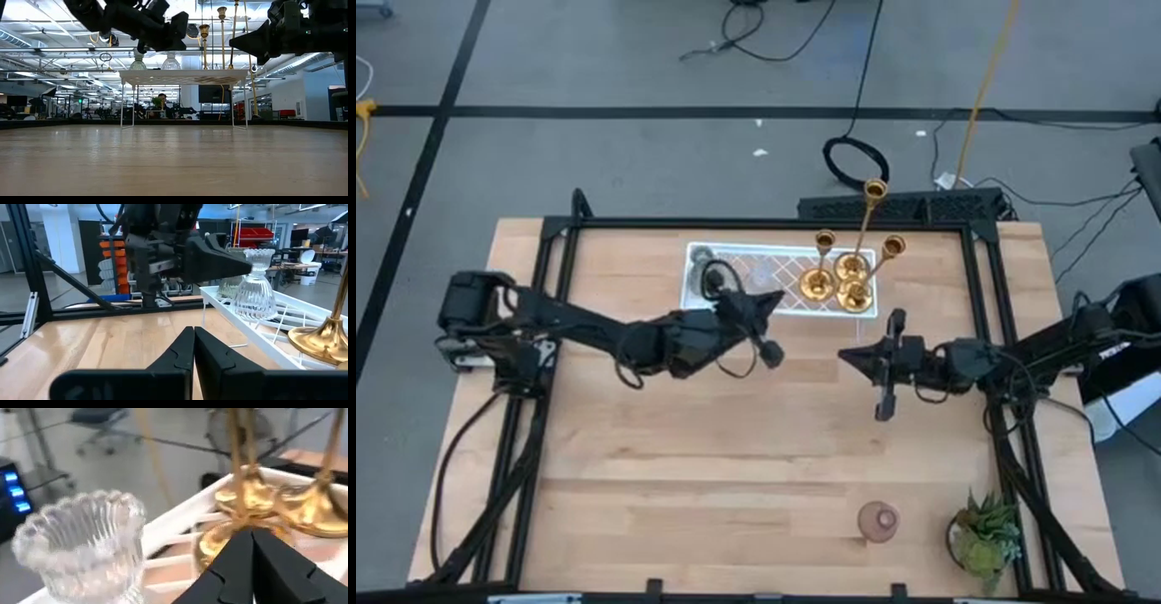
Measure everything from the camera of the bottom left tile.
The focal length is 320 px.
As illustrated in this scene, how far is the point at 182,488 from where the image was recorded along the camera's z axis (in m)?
2.490

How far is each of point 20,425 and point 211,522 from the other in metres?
3.198

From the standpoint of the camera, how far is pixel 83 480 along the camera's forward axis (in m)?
2.939

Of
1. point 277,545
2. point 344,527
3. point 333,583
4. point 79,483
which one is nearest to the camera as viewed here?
point 333,583

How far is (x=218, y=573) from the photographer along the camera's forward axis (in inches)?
2.81

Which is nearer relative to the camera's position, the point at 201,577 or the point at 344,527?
the point at 201,577

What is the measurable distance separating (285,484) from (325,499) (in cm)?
4.9

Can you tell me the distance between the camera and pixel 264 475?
28.5cm

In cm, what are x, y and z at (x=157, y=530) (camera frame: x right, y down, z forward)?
(-1.1, 1.8, 24.4)

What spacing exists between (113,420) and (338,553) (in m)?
3.403

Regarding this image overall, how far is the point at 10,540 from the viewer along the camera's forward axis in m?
2.255

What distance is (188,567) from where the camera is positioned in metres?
0.210

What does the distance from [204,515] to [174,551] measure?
0.144ft

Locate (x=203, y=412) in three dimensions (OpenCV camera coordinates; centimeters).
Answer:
(41.8, -130.5, 436.1)

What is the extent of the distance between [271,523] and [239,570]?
153 millimetres

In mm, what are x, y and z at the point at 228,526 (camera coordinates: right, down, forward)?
(38, 14, 218)

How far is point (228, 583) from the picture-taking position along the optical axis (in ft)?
0.219

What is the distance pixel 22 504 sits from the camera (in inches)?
89.25

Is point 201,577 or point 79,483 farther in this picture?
point 79,483

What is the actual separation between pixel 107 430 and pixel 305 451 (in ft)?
10.286

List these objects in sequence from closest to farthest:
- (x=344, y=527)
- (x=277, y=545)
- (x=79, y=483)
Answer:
(x=277, y=545) < (x=344, y=527) < (x=79, y=483)

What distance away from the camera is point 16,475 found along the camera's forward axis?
2.196 metres
